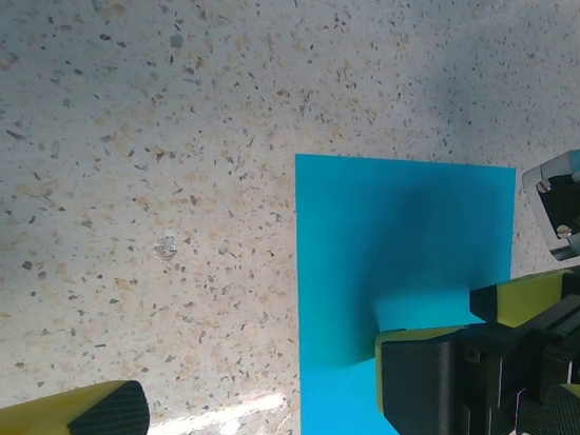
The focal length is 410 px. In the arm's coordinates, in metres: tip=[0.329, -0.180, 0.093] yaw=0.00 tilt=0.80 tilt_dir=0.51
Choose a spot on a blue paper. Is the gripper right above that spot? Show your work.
Blue paper: pixel (399, 237)
Going straight down, the gripper lands at: (198, 323)
Gap right in the image ~ 0.111 m
Gap up in the image ~ 0.026 m
Image right, in the arm's axes = (cos(yaw), sin(yaw)) = (cos(0.00), sin(0.00)) = (1.000, 0.000)
Image up, in the arm's axes = (-sin(yaw), cos(yaw)) = (0.000, 1.000)
Move = gap right * image right + gap up * image up = 0.111 * (1.000, 0.000) + 0.026 * (0.000, 1.000) = (0.111, 0.026) m
New position = tip + move = (0.329, -0.180) + (0.111, 0.026) = (0.440, -0.154) m
Distance to move = sqrt(0.111**2 + 0.026**2) = 0.114 m
Lined up (within 0.02 m)? 0.114 >= 0.02, so no
